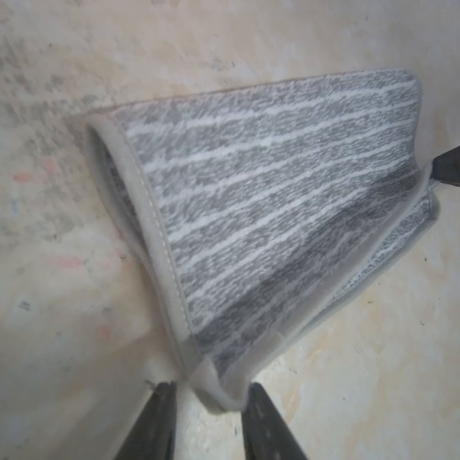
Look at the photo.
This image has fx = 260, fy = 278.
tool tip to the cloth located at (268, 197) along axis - 5.8 cm
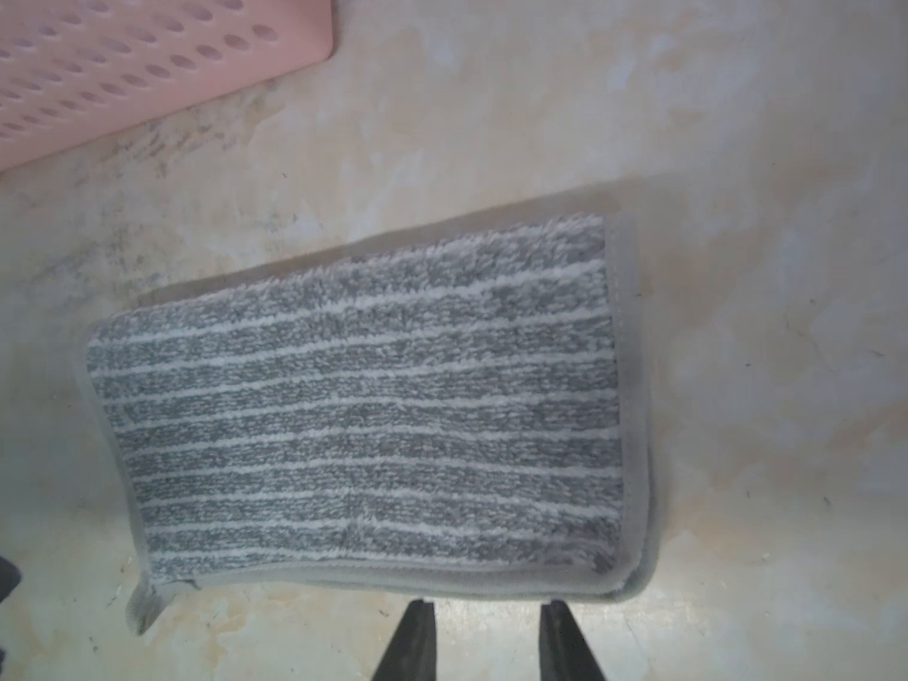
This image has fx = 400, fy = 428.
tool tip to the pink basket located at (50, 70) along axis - 13.9 cm
